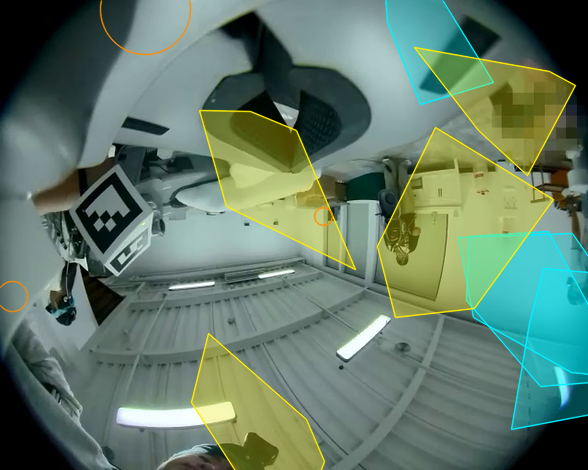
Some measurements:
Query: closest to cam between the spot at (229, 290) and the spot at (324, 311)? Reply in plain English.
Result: The spot at (324, 311) sits closer.
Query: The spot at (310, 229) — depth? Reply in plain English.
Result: Depth: 5.52 m.
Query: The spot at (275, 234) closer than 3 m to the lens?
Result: nope
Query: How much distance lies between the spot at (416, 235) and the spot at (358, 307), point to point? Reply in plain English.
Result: Best guess: 2.00 m.
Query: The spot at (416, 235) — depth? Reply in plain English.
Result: Estimated at 1.67 m.
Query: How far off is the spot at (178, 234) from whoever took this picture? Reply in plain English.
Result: It's 3.74 m away.
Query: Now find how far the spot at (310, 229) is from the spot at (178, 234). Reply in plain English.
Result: Somewhere around 4.69 m.
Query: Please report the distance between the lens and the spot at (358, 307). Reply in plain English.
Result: Estimated at 2.80 m.
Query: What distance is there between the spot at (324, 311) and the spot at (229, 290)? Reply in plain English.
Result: Looks like 2.38 m.
